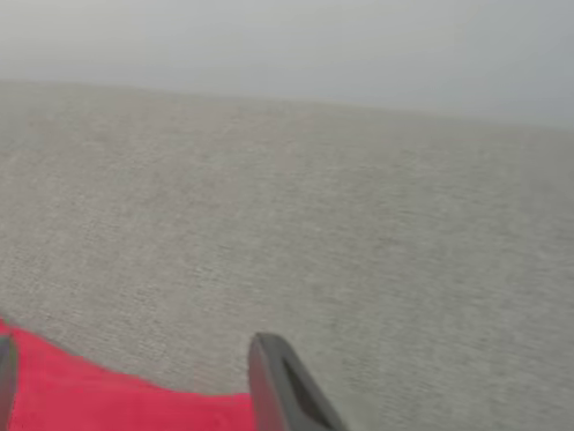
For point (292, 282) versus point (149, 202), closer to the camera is point (292, 282).
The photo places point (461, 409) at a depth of 25.6 cm.
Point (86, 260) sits 31.8 cm from the camera.
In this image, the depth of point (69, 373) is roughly 24.6 cm.
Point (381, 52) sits 54.9 cm from the camera.
